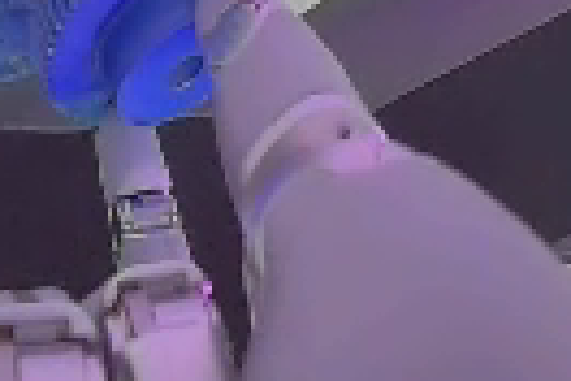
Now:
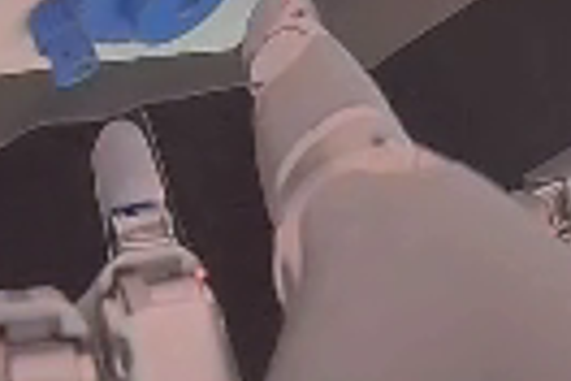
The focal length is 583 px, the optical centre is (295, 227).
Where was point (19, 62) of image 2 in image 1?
out of view
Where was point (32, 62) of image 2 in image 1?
out of view
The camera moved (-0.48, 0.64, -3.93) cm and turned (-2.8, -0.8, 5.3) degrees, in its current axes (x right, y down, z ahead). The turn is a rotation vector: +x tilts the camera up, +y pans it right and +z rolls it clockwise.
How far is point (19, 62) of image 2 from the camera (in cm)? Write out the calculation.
In image 1: out of view, so can't triangulate
Depth ≈ 20.7 cm
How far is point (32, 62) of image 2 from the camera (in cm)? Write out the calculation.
In image 1: out of view, so can't triangulate
Depth ≈ 21.3 cm
